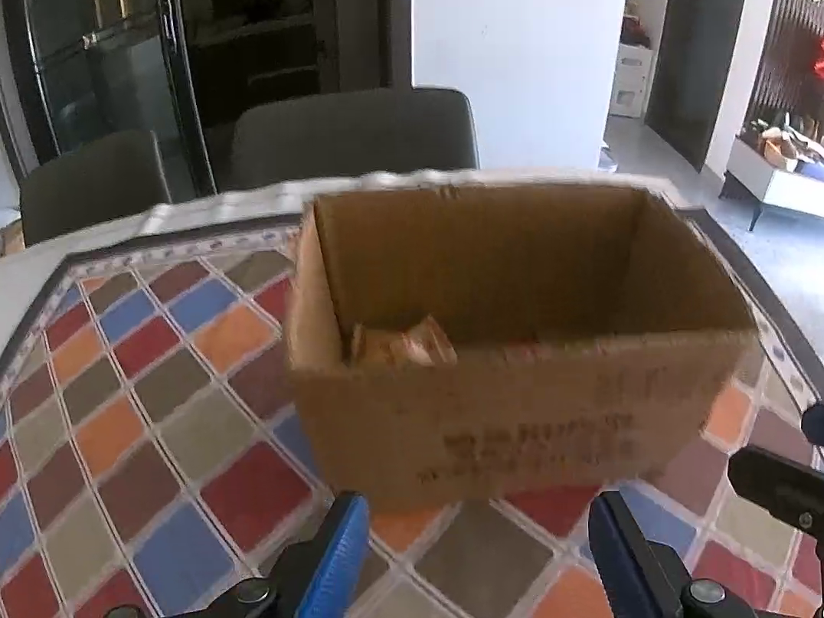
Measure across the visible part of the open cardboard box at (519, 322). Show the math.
Real span ≈ 20.3 cm
Endpoints: (501, 176), (541, 491)
Span in the image = √((541 - 501)² + (491 - 176)²) = 318 px
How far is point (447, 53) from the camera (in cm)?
107.3
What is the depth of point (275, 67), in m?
2.430
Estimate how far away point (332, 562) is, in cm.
8.9
